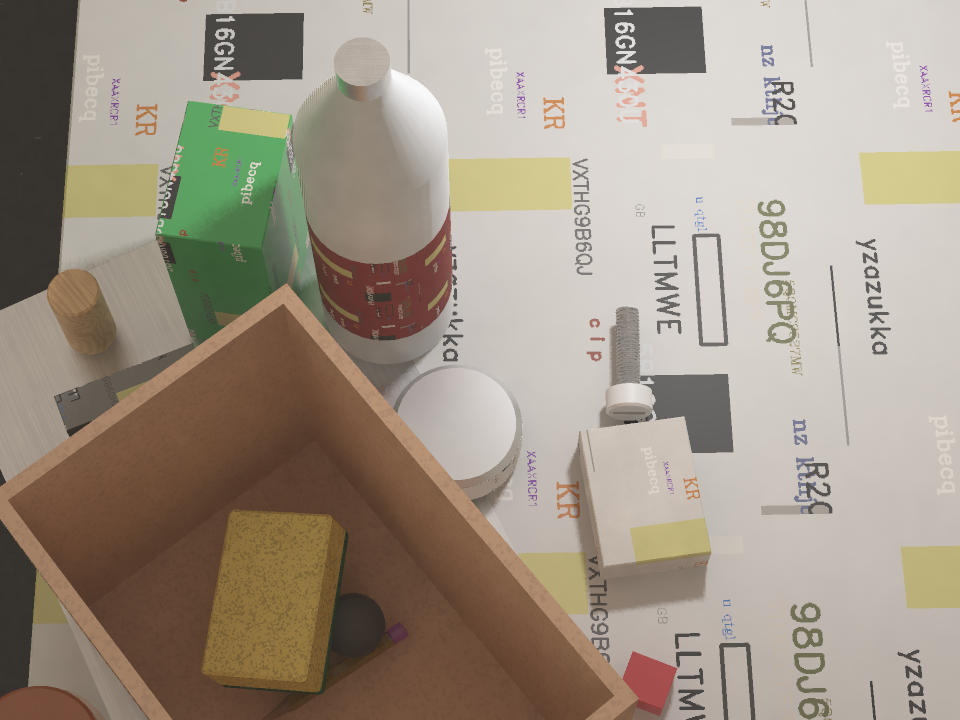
1. How far would I have to move to get from the spot at (266, 165) to the can near (465, 424) in a straight line (m)? Roughly is fine. Just the number.
0.2
2. what is distance of the pencil near (340, 672) to the camera
Measure in m. Roughly is fine. Just the number.
1.2
3. Report the point-to-point distance between the box near (643, 498) and the pencil near (340, 672). Measure in m. Roughly is fine. Just the number.
0.2
4. What's the distance from my viewpoint to the can near (465, 424) (m)? Roughly is fine. Just the number.
1.3
5. Can you tell how far the spot at (266, 165) is from the camera (m)? Roughly is fine. Just the number.
1.2
